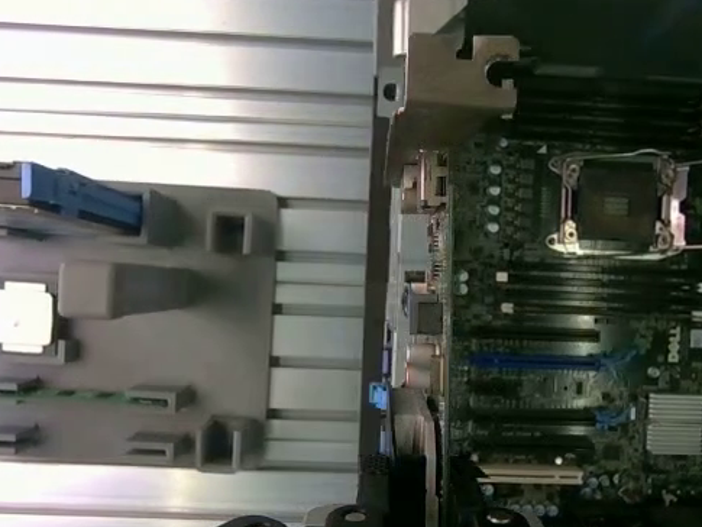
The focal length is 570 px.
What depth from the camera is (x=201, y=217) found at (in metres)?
0.43

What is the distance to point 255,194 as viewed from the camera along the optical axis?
1.425ft

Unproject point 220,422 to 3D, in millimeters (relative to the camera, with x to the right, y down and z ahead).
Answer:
(-95, 116, 418)

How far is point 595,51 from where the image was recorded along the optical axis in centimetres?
37.1

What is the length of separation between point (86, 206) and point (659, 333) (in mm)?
389

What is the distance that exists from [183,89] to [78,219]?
15.7 centimetres

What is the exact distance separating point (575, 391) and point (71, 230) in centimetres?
36.5

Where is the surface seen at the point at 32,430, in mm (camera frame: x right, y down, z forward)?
(-232, 123, 423)

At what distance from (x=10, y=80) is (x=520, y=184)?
0.39 metres

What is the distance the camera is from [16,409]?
42.3cm

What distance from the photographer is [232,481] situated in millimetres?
430

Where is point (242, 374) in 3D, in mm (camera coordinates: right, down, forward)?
(-81, 83, 429)

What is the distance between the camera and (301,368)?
431 mm

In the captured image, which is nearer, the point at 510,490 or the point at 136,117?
the point at 510,490

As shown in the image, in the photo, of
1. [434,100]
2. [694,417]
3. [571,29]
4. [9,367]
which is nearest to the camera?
[434,100]

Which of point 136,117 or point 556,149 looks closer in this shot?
point 556,149

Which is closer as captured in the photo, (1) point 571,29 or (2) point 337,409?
(1) point 571,29

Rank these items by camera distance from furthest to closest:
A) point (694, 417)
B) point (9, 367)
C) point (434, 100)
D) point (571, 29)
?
point (9, 367) > point (694, 417) > point (571, 29) > point (434, 100)

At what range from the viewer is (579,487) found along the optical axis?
39.6cm

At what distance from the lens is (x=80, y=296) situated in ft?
0.95

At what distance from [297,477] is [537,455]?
18.1 centimetres

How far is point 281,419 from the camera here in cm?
43.1

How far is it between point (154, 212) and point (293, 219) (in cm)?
9.7
